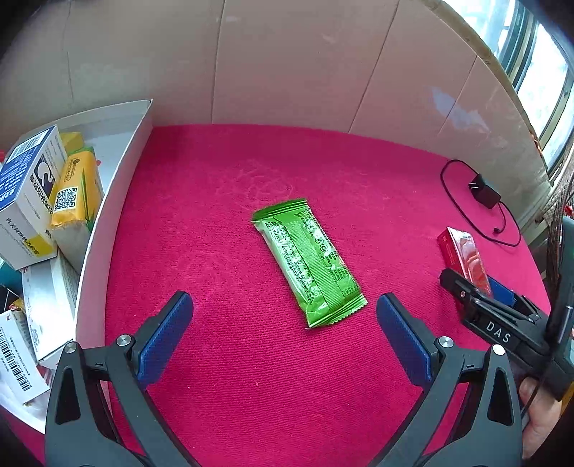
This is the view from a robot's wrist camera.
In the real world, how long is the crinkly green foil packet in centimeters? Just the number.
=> 9.5
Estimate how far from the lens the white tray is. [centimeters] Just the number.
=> 13.2
